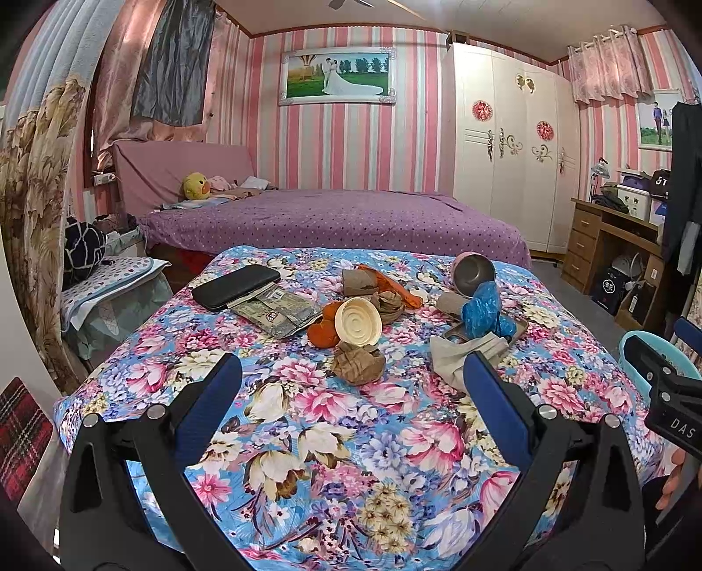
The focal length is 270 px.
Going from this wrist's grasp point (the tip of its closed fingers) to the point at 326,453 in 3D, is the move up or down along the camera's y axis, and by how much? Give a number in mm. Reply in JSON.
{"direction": "down", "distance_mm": 105}

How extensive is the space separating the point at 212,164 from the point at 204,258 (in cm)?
141.3

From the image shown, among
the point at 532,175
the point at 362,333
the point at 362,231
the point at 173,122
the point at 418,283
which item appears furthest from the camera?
the point at 532,175

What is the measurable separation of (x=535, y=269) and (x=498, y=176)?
0.95 metres

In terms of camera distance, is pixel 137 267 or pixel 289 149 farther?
pixel 289 149

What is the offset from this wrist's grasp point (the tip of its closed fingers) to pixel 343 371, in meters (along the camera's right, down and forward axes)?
(-0.007, 0.051, 0.116)

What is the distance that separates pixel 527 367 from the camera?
0.854ft

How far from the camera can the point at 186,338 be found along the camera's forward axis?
302mm

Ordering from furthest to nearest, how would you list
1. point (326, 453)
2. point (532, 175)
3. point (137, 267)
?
point (532, 175)
point (137, 267)
point (326, 453)

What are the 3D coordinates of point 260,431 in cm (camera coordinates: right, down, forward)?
(-7.8, 13.2, 20.1)

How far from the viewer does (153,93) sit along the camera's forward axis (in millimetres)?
1110

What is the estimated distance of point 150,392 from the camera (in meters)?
0.21

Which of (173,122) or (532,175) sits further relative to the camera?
(532,175)

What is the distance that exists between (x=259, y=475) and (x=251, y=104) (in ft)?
11.64

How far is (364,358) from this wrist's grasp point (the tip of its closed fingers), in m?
0.13

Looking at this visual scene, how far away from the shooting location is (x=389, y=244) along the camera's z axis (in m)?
1.14

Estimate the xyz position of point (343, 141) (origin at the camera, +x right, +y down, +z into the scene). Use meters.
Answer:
(-0.082, -1.553, 2.784)

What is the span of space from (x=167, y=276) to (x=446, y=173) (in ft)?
8.60

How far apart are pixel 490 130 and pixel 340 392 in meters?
2.71

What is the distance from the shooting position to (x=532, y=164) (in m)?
2.10

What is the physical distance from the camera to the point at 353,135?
274.8cm

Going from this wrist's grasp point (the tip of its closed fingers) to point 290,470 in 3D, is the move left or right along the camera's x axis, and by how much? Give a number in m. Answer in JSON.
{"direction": "left", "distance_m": 0.046}

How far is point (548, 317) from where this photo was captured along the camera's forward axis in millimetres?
356

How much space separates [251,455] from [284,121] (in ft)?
10.83

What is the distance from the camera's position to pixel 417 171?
2.85 metres

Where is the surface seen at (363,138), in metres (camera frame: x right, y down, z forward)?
(0.144, -1.584, 2.753)

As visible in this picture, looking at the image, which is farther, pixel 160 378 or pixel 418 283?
pixel 418 283
